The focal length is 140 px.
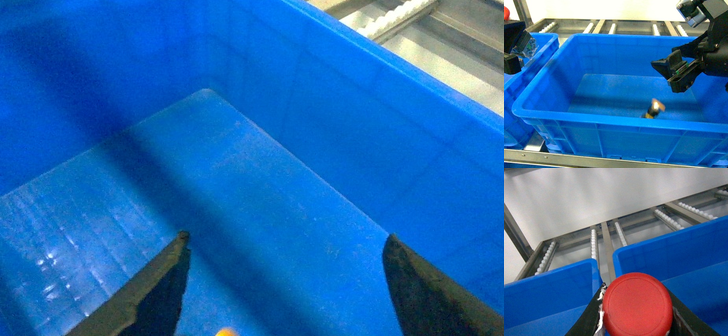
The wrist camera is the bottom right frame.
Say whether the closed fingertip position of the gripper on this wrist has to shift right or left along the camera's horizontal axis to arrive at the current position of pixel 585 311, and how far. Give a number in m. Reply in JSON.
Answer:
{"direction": "left", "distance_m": 0.024}

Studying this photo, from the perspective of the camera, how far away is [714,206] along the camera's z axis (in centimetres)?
102.8

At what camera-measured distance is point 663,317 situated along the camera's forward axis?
0.213 ft

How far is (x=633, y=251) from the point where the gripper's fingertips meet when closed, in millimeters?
271

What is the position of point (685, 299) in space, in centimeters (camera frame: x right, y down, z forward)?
(18.2, 12.1, 38.7)

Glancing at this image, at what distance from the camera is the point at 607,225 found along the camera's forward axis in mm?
968

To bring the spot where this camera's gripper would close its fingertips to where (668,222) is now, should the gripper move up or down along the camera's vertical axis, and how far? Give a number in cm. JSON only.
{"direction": "up", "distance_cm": 21.7}

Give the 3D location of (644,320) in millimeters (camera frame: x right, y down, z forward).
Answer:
(12, 30, 65)

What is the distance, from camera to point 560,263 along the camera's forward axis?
3.464 feet

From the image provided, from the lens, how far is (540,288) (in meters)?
0.39

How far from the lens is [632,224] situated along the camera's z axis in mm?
986

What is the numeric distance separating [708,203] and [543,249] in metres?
1.19

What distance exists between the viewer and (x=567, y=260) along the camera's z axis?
105.3cm

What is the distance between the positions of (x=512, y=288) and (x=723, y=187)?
1311 mm

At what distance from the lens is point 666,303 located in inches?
2.68

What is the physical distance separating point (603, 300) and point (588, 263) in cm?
29.6

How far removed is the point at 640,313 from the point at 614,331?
0.049 feet

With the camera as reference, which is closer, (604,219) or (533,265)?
(533,265)

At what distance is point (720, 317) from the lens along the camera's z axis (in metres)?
0.34

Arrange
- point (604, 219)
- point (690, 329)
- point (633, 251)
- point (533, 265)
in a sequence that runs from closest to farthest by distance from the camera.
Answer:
1. point (690, 329)
2. point (633, 251)
3. point (533, 265)
4. point (604, 219)

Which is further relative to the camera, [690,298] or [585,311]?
[690,298]

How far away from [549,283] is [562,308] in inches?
4.25

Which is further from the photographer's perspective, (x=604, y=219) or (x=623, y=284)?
(x=604, y=219)

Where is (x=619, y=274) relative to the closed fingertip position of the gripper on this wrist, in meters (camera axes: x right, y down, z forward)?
(-0.007, 0.017, 0.194)

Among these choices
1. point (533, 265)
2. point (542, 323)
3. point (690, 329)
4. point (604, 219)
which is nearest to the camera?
point (690, 329)

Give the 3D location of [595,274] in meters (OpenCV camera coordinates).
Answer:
(-0.052, 0.043, 0.317)

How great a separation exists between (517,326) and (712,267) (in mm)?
645
